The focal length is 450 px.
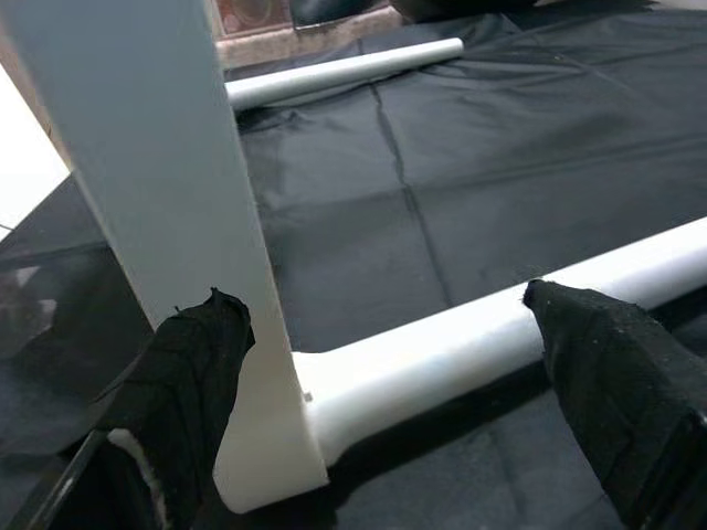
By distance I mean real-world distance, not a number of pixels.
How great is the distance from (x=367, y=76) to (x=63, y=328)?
0.451 metres

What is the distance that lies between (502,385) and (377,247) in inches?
5.42

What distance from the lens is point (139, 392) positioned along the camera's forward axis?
64 mm

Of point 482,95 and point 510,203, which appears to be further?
point 482,95

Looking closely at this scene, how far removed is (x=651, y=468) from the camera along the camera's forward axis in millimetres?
65

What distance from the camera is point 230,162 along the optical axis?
0.102 meters

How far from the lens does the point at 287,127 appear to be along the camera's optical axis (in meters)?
0.504

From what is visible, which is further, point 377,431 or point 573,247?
point 573,247

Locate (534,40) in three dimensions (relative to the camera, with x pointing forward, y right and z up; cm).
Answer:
(60.4, 24.2, 30.7)

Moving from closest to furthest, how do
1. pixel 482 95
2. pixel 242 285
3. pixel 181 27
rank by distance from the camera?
pixel 181 27, pixel 242 285, pixel 482 95

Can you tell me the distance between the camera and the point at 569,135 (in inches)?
14.75

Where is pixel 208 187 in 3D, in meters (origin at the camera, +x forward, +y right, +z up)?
(0.102, -0.034, 0.018)

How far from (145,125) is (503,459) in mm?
155

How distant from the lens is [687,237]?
20.1cm

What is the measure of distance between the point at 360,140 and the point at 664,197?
263mm

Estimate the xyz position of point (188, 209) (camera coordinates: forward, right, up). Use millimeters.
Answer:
(103, -39, 13)

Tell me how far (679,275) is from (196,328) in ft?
0.654

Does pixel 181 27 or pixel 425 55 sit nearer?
pixel 181 27

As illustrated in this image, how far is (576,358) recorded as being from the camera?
0.278 feet

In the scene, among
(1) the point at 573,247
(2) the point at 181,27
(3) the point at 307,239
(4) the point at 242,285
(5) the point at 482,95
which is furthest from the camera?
(5) the point at 482,95

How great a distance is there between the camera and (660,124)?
362 mm

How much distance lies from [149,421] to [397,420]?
0.379ft

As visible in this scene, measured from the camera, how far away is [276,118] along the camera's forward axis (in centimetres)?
52.7
